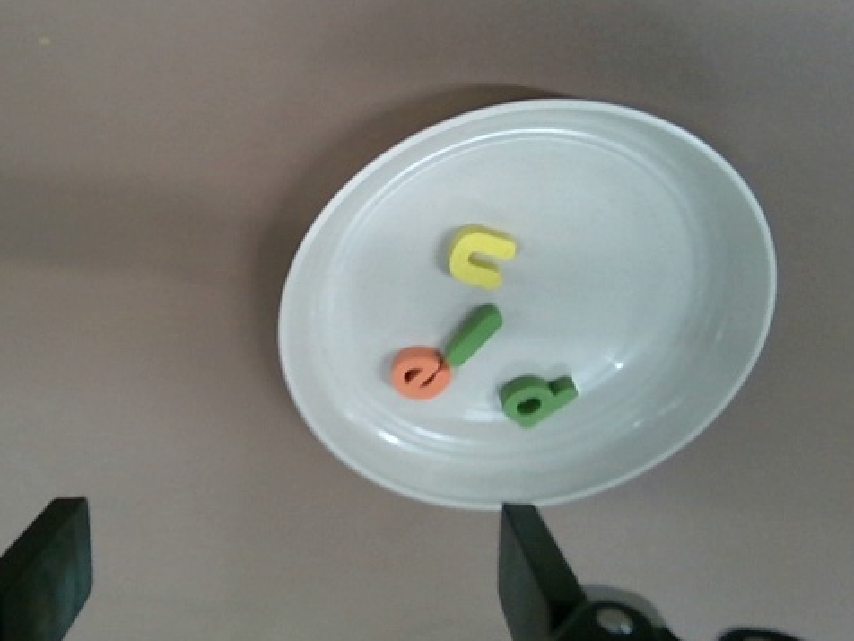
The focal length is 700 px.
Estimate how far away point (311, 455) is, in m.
0.35
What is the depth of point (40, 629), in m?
0.12
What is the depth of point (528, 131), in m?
0.25
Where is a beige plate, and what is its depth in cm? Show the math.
Location: (648, 218)
Edge pixels: (293, 398), (761, 211)
Apparent size = √((761 - 293)² + (398 - 211)²) = 504 px
Physical size ≈ 19.6 cm
Distance from the camera = focal length × physical size / apparent size = 700 × 19.6 / 504 = 27.2 cm
